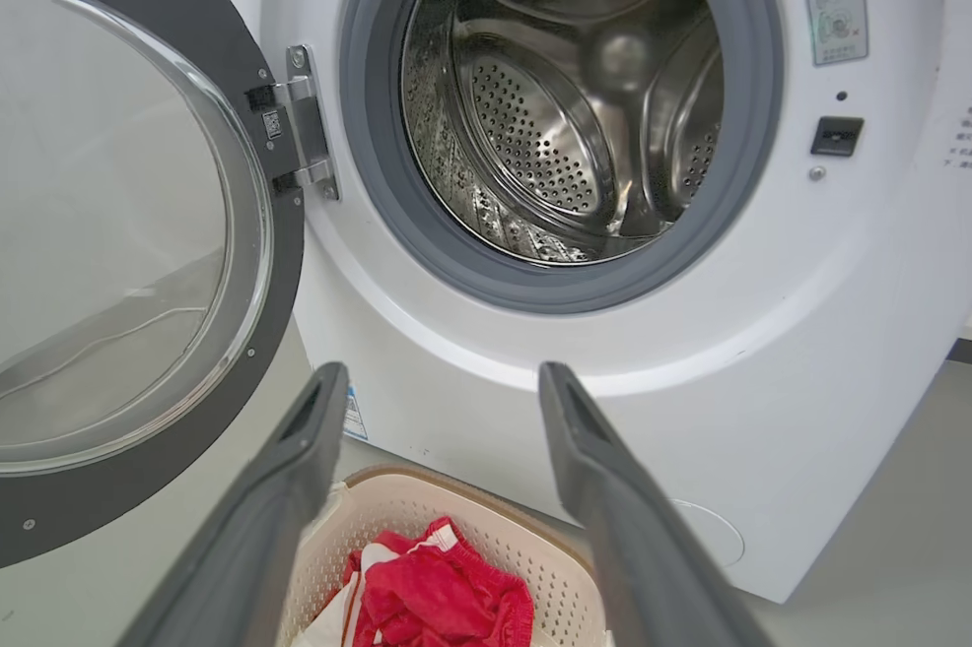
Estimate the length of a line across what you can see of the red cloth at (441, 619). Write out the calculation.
Physical size ~ 16.6 cm
Opposite edges: (362, 602), (529, 638)
Size in pixels = sqrt((529 - 362)**2 + (638 - 602)**2) = 171 px
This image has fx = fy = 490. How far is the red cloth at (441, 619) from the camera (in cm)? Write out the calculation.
Distance = focal length * physical size / size in pixels = 490 * 16.6 / 171 = 47.6 cm
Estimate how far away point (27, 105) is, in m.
0.325
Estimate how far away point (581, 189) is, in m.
0.751
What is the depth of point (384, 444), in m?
0.706
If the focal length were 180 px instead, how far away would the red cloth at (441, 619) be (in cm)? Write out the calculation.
Distance = focal length * physical size / size in pixels = 180 * 16.6 / 171 = 17.5 cm
